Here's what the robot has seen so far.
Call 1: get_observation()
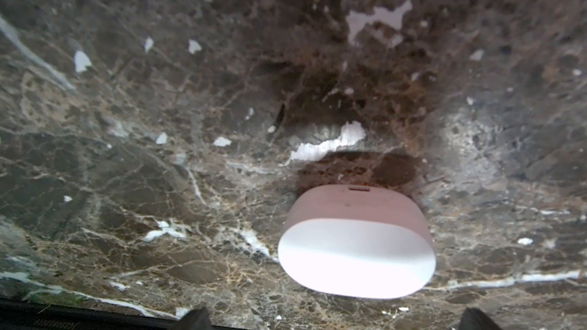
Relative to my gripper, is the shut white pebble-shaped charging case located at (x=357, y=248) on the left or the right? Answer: Right
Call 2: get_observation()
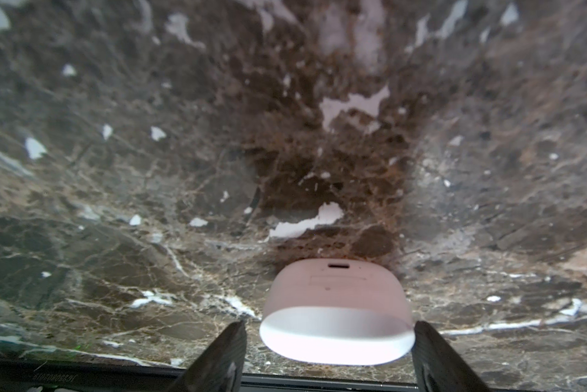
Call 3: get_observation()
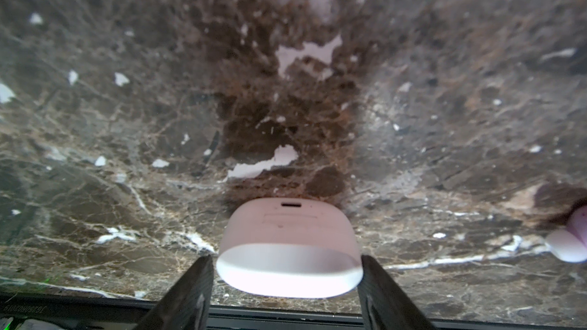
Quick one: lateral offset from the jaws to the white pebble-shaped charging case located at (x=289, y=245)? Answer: Right by 0.3 centimeters
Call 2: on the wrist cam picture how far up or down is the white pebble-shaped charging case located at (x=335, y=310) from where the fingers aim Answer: Up by 2.2 centimeters
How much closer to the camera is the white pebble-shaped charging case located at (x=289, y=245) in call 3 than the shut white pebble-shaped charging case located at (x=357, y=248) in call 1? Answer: 2.2 centimeters
